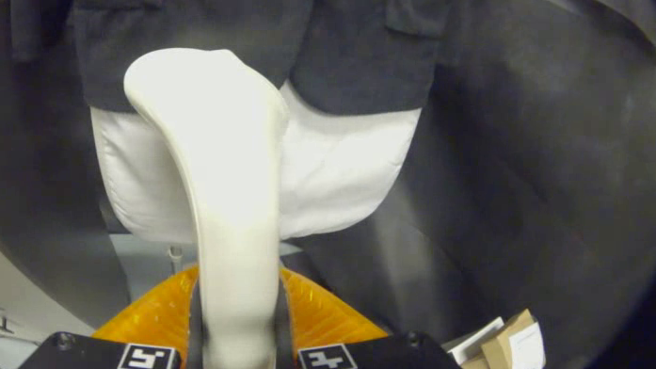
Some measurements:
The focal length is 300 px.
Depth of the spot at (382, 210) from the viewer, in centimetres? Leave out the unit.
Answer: 90.1
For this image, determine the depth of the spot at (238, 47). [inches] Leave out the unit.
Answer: 7.5
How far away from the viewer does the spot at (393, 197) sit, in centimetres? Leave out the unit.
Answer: 85.7
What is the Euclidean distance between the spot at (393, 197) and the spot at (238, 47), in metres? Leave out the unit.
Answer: 0.730
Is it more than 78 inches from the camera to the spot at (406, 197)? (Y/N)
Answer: N
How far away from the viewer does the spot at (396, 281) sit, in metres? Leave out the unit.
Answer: 0.898
